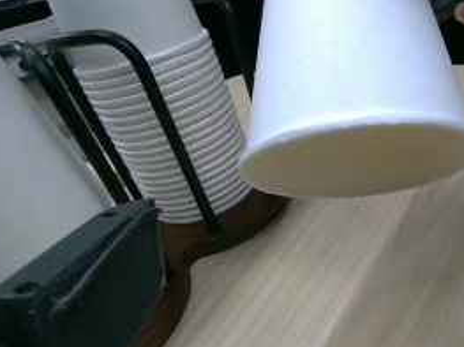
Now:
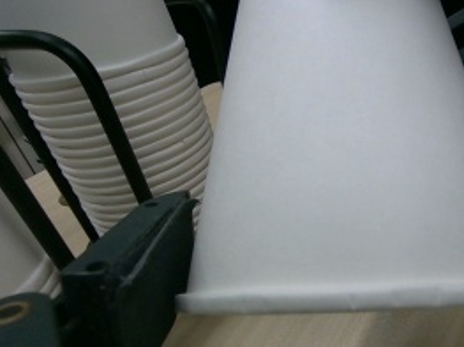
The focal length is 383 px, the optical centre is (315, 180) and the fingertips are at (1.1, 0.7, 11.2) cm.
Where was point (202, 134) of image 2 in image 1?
[226, 111]
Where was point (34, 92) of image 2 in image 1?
[94, 80]
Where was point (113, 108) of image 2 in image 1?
[159, 89]
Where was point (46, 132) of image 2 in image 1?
[103, 114]
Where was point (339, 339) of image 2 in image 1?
[351, 266]
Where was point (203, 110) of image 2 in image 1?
[227, 91]
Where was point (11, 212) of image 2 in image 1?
[86, 167]
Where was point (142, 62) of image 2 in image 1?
[176, 51]
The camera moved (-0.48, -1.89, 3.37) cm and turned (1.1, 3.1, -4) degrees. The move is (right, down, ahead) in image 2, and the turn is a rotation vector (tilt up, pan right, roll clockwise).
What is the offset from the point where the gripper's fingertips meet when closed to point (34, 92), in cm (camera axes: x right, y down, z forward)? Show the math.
In image 1: (94, 80)
Lens distortion: small
With the camera's turn undone = (94, 80) rotated by (-1.1, -3.1, 4) degrees = (74, 68)
Parallax in x = 74 - 34 = 40 px
Pixels from centre = 74 - 315 = -241 px
Depth = (focal length * move right - pixels from centre * move ahead) / parallax = (383 * (-0.48) - (-241) * 3.37) / 40 = (-183.84 - (-812.17)) / 40 = 628.33 / 40 = 15.7 cm
Right of the camera ~ -11.7 cm
Down from the camera ~ -3.7 cm
From the fingertips = (right, down, depth) - fingertips = (-11.7, -3.7, 15.7) - (1.1, 0.7, 11.2) = (-12.8, -4.4, 4.5) cm
Would the fingertips close on that exact spot? no
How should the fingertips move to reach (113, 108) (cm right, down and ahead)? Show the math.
In image 1: (159, 89)
Lens distortion: small
With the camera's turn undone = (159, 89) rotated by (-1.1, -3.1, 4) degrees = (142, 83)
Parallax in x = 142 - 113 = 29 px
Pixels from centre = 142 - 315 = -173 px
Depth = (focal length * move right - pixels from centre * move ahead) / parallax = (383 * (-0.48) - (-173) * 3.37) / 29 = (-183.84 - (-583.01)) / 29 = 399.17 / 29 = 13.8 cm
Right of the camera = (x - centre x) * depth / focal length = (113 - 315) * 13.8 / 383 = -7.3 cm
Down from the camera = (y - centre y) * depth / focal length = (108 - 180) * 13.8 / 383 = -2.6 cm
From the fingertips = (right, down, depth) - fingertips = (-7.3, -2.6, 13.8) - (1.1, 0.7, 11.2) = (-8.4, -3.3, 2.6) cm
Would the fingertips close on that exact spot? no
